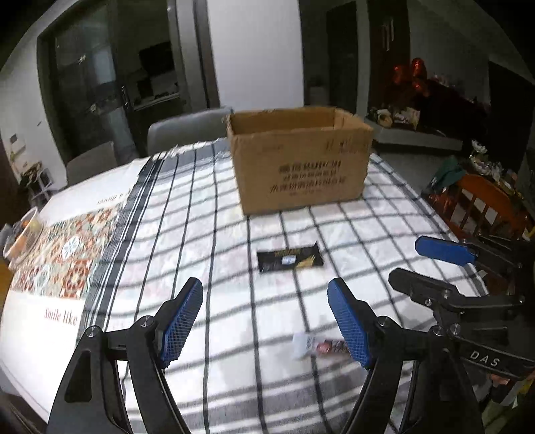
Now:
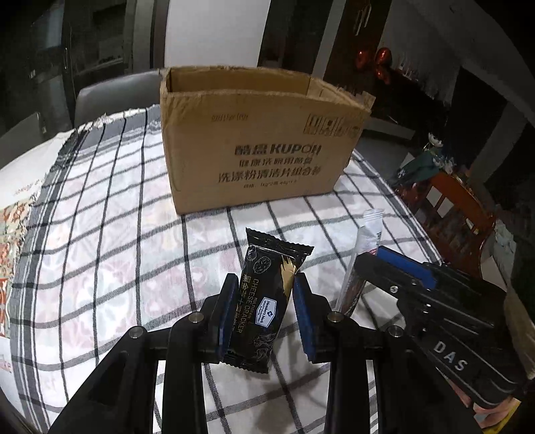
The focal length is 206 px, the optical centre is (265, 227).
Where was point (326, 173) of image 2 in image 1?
[351, 182]
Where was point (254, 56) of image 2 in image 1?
[299, 87]
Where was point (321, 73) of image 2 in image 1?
[365, 95]
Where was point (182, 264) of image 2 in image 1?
[245, 245]
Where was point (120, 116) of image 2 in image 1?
[190, 147]
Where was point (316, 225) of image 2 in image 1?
[345, 222]
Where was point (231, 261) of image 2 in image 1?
[280, 244]
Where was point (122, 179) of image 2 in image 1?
[200, 194]
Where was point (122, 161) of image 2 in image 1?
[198, 182]
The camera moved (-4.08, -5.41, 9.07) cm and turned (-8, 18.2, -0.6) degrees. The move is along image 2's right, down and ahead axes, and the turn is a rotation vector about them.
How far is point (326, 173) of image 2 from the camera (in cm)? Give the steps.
Same point in image 1: (351, 182)
Lens distortion: too large to triangulate
Depth ≈ 26.5 cm
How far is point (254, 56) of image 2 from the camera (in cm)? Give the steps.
Same point in image 1: (299, 87)
Lens distortion: too large to triangulate
Depth ≈ 97.0 cm
